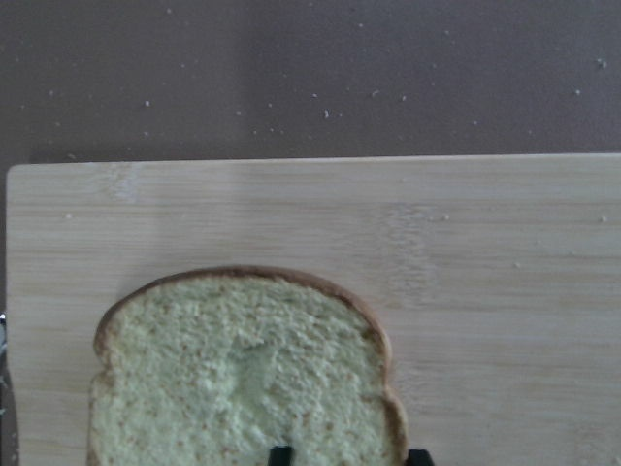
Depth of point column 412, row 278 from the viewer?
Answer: 16.5 centimetres
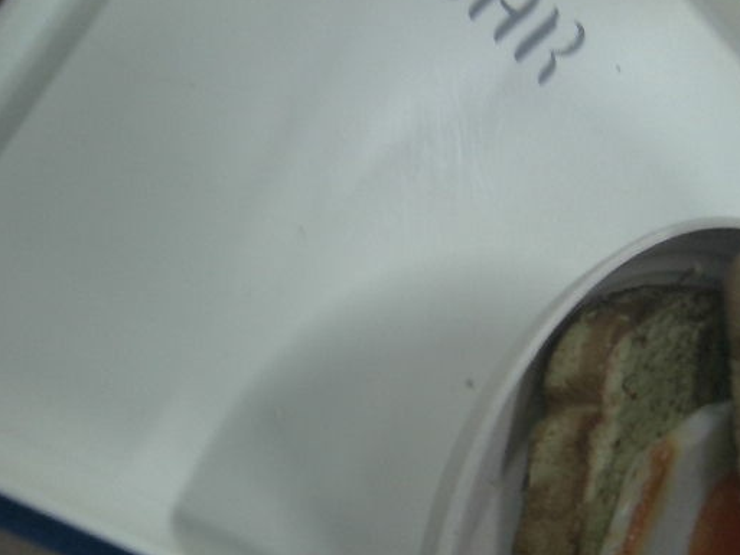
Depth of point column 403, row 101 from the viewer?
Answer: 20.7 centimetres
